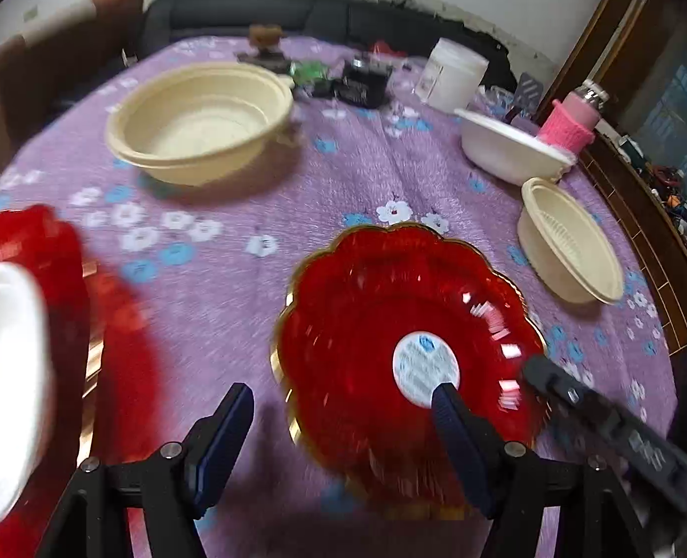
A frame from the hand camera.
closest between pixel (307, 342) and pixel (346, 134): Pixel (307, 342).
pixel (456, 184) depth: 0.272 m.
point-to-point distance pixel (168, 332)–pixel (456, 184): 0.268 m.
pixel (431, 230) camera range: 0.188 m.
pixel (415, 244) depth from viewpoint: 0.185 m.
